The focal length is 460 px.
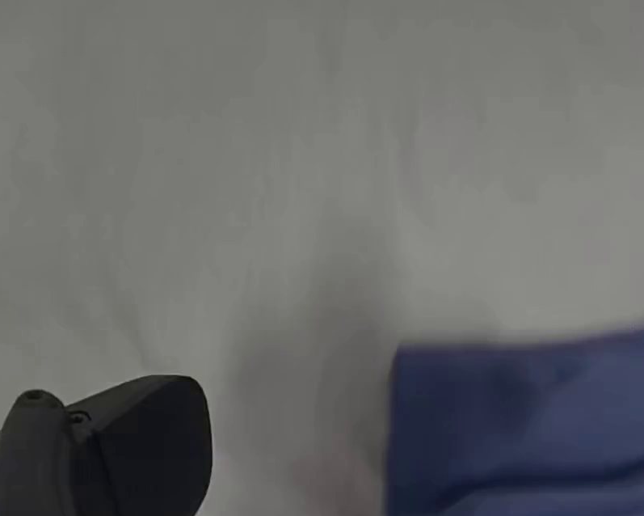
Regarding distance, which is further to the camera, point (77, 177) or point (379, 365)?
point (77, 177)

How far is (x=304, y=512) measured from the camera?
22.9cm

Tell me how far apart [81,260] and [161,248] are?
2.55 inches

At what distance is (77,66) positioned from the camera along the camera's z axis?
445 mm

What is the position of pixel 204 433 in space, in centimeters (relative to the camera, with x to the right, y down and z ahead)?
(-2.8, 4.0, 10.1)

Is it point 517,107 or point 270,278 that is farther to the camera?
point 517,107

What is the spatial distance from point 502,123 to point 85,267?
361mm

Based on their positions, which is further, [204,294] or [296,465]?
[204,294]

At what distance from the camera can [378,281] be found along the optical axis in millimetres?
300

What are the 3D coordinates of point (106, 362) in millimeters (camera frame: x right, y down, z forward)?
(-140, 69, 277)

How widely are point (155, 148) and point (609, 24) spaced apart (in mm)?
587

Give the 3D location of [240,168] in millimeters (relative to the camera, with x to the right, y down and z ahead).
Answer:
(-65, -67, 355)

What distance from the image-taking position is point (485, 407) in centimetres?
24.8

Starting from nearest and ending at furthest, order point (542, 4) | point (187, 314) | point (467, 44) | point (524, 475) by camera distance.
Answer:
point (524, 475) < point (187, 314) < point (467, 44) < point (542, 4)

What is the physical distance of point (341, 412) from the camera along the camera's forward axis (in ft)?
0.844

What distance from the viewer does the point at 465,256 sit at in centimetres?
30.5

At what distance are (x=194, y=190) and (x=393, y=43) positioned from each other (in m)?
0.262

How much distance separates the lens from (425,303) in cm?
28.9

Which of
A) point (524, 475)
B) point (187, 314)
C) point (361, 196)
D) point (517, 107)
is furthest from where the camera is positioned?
point (517, 107)

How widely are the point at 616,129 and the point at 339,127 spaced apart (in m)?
0.269

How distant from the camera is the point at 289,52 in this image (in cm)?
43.6

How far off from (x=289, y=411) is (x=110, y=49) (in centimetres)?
43.1

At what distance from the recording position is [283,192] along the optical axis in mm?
341
